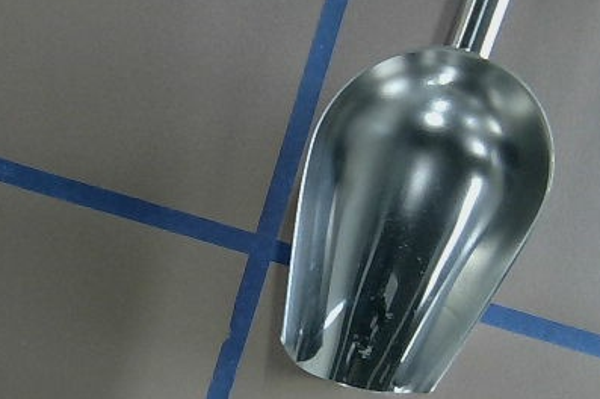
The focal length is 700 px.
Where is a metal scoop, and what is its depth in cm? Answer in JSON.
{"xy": [428, 171], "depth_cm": 28.4}
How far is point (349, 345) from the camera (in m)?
0.299
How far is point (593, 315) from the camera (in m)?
0.324
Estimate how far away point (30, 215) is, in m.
0.312
